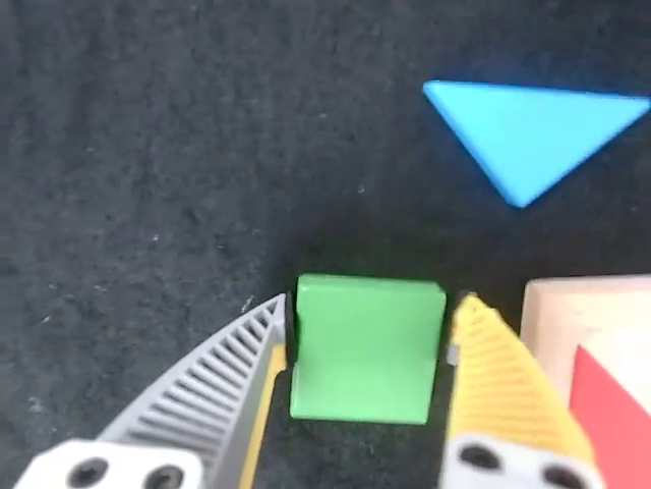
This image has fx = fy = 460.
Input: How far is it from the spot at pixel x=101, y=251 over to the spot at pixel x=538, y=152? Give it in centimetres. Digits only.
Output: 10.4
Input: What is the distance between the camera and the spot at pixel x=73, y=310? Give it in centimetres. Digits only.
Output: 11.9
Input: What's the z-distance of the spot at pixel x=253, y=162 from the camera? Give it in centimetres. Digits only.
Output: 10.9
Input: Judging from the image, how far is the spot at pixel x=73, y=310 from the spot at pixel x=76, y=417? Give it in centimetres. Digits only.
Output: 3.1
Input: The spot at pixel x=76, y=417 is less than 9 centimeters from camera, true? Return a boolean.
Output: false
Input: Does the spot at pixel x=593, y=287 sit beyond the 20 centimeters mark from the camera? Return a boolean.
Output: false
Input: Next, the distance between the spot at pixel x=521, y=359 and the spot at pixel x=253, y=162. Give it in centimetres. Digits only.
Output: 7.2
